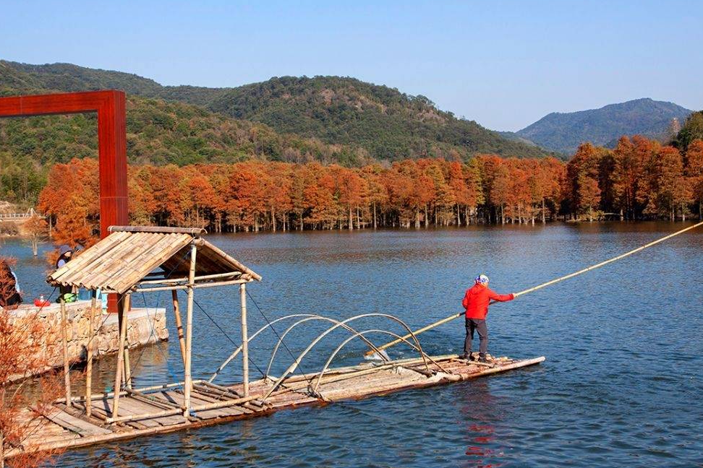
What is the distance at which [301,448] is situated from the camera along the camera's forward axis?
13.9 metres

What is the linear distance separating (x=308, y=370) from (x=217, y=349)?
4.22 metres

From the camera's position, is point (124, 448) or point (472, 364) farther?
point (472, 364)

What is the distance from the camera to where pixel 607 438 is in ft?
47.2

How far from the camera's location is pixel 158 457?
44.1 ft

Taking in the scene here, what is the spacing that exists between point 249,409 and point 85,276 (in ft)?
13.6

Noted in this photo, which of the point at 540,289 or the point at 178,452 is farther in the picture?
the point at 540,289

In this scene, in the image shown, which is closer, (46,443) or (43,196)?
(46,443)

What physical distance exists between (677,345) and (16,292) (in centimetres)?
1859

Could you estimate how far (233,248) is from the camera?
232 ft

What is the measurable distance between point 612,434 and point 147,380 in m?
11.0

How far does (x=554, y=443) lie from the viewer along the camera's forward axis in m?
14.1

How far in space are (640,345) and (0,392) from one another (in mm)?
17003

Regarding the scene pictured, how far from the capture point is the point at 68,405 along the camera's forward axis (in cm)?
1539

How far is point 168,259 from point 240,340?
32.5ft

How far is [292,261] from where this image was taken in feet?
180

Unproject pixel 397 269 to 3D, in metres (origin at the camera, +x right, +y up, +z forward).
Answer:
(2.80, -2.19, 47.33)

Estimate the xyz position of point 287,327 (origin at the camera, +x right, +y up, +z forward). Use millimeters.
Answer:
(-2229, -3261, 26947)

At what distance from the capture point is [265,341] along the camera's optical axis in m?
24.1

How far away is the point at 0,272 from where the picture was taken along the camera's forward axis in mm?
13464

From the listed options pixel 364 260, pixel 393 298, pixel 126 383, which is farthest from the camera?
pixel 364 260

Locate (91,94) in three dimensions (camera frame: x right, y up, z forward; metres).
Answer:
(-7.74, 4.15, 22.95)

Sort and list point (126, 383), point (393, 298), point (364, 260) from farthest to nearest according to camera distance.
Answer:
point (364, 260) > point (393, 298) > point (126, 383)
